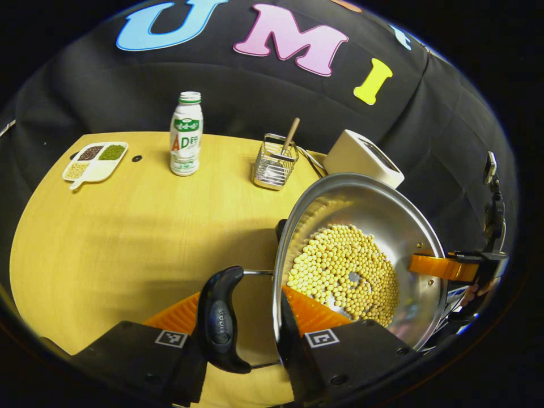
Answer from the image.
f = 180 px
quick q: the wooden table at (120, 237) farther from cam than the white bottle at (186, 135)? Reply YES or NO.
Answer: NO
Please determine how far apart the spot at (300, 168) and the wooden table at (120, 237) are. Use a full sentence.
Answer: The distance of the spot at (300, 168) from the wooden table at (120, 237) is about 498 mm.
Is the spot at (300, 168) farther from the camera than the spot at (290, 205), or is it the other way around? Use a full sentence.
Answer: Ranking the spot at (300, 168) and the spot at (290, 205) by depth, the farther comes out as the spot at (300, 168).
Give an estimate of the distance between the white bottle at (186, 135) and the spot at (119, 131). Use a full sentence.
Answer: The spot at (119, 131) lies at a distance from the white bottle at (186, 135) of about 397 mm.
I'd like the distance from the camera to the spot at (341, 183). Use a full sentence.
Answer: From the viewpoint of this photo, the spot at (341, 183) is 208 mm away.
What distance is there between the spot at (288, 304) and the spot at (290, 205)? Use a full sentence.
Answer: The spot at (290, 205) lies at a distance from the spot at (288, 304) of about 313 mm.
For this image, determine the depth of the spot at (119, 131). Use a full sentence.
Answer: The spot at (119, 131) is at a depth of 403 mm.
